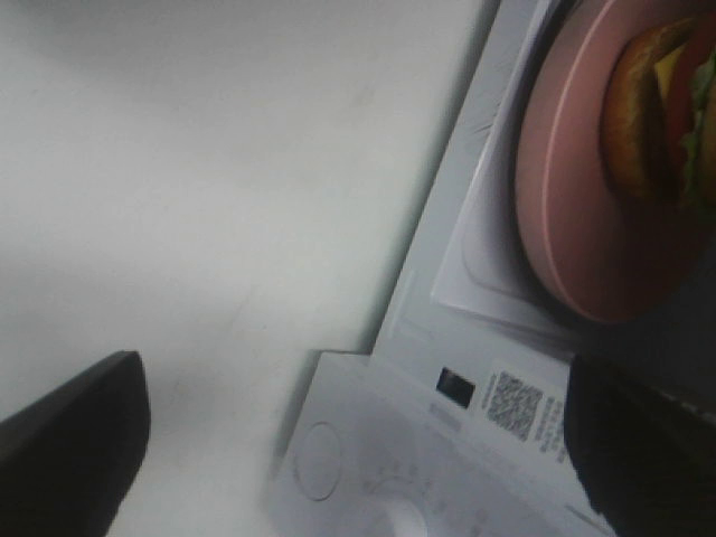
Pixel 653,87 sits thirty centimetres from the camera.
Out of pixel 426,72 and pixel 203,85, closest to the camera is pixel 203,85.
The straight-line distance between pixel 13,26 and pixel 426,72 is twenty centimetres.
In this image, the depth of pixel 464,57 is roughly thirty-three centimetres.
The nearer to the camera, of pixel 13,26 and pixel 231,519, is pixel 13,26.
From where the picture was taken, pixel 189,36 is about twenty-four centimetres away.
